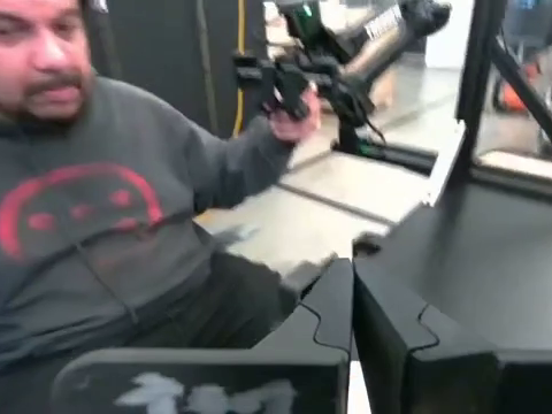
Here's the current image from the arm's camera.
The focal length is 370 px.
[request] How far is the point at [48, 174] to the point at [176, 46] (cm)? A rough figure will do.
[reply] Approximately 189 cm.
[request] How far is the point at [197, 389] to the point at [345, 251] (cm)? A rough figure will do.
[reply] Approximately 184 cm.
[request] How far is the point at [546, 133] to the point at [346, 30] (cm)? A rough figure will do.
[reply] Approximately 38 cm.
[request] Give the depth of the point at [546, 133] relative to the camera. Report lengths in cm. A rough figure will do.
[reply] 52 cm.
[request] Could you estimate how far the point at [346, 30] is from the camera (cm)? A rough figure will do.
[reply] 66 cm, roughly.
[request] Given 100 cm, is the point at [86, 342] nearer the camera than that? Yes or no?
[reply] Yes.
